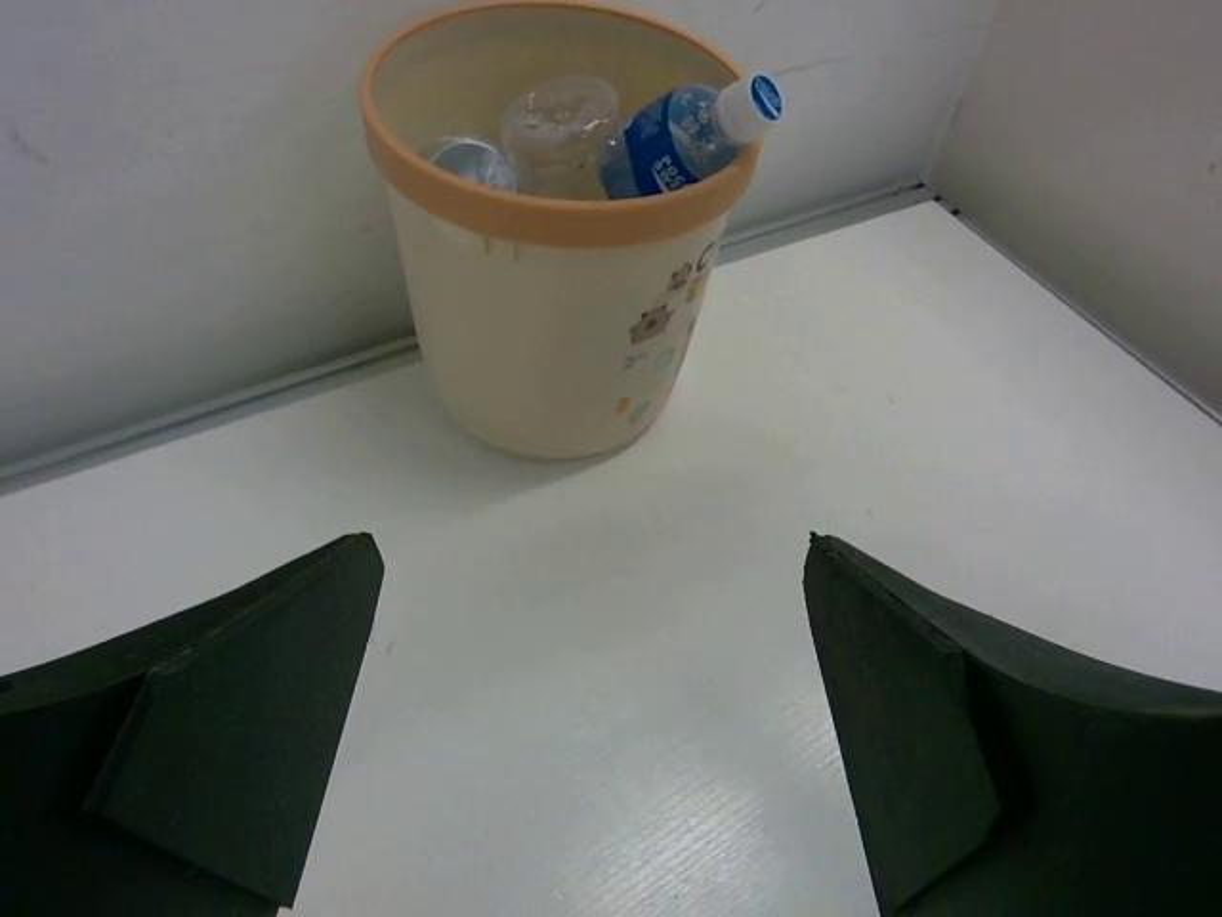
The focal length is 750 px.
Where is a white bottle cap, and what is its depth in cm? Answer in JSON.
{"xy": [749, 106], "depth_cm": 39.3}
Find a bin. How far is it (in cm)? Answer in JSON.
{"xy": [554, 306], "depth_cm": 44.1}
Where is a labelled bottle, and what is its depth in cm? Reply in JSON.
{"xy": [690, 132], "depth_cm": 41.6}
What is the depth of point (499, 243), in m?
0.407
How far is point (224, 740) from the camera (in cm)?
9.3
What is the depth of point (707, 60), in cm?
49.6
